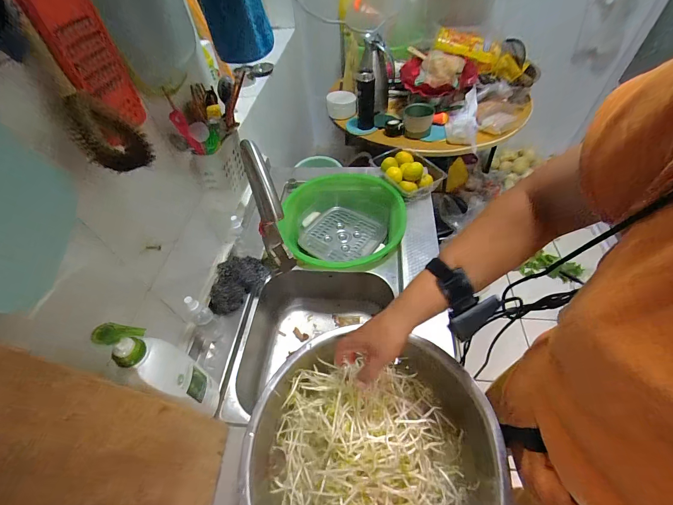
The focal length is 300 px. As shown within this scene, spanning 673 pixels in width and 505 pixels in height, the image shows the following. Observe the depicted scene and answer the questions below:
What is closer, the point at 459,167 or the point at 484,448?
the point at 484,448

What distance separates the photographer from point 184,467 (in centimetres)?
43.3

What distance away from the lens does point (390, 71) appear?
0.994 meters

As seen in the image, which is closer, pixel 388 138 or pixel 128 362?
pixel 128 362

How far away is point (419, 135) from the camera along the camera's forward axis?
0.996 metres

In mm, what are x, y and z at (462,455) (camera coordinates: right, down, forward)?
(194, 312, 466)

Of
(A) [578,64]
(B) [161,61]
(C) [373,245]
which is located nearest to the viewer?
(B) [161,61]

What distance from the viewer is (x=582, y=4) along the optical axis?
3.629 feet

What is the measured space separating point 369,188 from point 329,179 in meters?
0.127

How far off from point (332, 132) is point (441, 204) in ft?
2.485

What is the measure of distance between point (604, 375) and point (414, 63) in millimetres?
1036

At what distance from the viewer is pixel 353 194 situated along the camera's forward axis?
935 mm

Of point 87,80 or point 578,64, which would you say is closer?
point 87,80

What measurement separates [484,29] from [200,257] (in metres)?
1.128

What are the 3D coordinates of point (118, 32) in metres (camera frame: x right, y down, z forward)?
(-0.337, -0.341, 0.469)

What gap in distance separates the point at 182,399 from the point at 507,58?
129.1 centimetres

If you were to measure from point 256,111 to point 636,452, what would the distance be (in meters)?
1.509

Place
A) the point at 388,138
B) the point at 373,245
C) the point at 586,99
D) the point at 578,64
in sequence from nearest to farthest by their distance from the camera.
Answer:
the point at 373,245
the point at 388,138
the point at 578,64
the point at 586,99

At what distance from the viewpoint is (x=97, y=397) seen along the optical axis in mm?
336

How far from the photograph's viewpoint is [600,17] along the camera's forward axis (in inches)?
44.51

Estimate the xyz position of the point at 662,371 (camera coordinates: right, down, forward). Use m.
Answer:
(0.220, 0.080, 0.205)

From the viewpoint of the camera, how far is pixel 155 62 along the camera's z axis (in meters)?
0.527

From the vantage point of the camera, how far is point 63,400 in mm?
304
